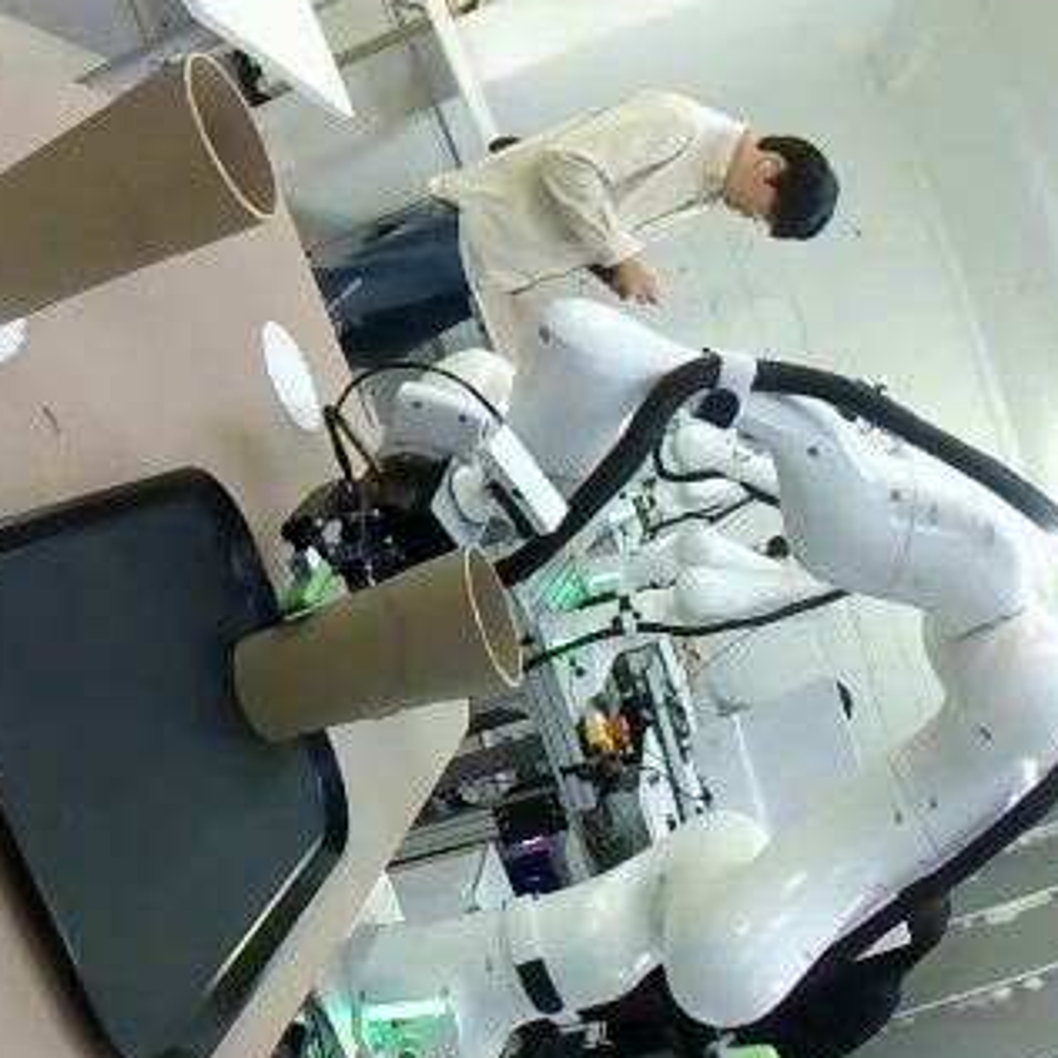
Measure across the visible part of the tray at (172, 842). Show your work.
True size: about 26.3 cm
Edge pixels: (56, 507), (241, 1006)
Size in the image = sqrt((241 - 56)^2 + (1006 - 507)^2) = 532 px
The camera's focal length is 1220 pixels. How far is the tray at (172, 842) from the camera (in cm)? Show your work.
Distance from the camera = focal length * true size / size in the image = 1220 * 26.3 / 532 = 60.3 cm
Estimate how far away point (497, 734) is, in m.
2.76
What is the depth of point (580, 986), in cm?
101.9
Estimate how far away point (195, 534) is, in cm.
72.2
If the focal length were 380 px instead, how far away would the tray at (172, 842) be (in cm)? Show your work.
Distance from the camera = focal length * true size / size in the image = 380 * 26.3 / 532 = 18.8 cm
